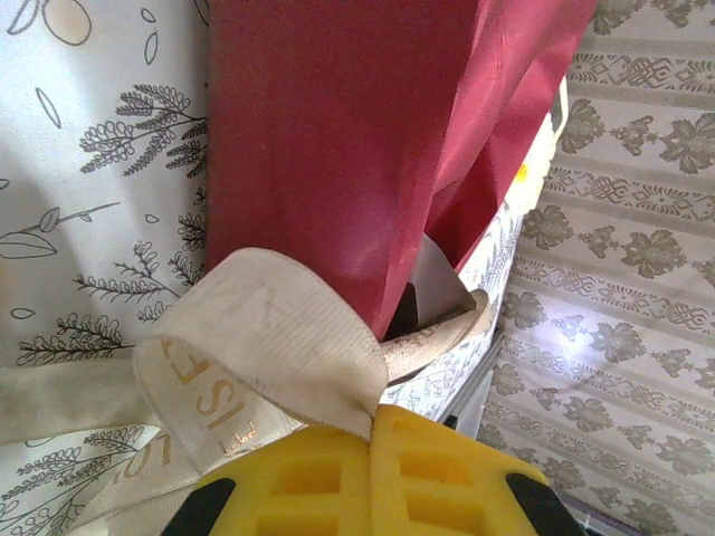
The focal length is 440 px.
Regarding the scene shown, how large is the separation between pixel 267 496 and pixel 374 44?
74 mm

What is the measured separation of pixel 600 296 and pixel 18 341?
666 millimetres

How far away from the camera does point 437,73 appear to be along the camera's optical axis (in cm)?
7.1

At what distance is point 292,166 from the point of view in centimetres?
9.6

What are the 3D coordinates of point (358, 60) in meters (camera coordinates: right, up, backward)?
(-0.001, 0.037, -0.078)

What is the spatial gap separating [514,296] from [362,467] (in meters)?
0.67

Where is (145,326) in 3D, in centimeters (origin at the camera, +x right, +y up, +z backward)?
(-6.5, -1.7, -13.0)

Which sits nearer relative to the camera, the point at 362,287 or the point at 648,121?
the point at 362,287

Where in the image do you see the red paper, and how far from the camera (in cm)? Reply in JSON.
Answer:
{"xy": [335, 134], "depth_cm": 8.6}

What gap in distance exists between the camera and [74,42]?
0.303ft

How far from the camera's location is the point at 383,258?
0.10 metres

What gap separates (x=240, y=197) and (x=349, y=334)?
5.1 cm

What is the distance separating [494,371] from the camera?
0.76 meters

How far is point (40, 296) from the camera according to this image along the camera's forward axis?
102mm

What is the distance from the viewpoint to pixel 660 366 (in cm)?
60.1

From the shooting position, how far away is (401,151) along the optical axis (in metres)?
0.08

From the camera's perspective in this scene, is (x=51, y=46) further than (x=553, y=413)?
No

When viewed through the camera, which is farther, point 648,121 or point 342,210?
point 648,121
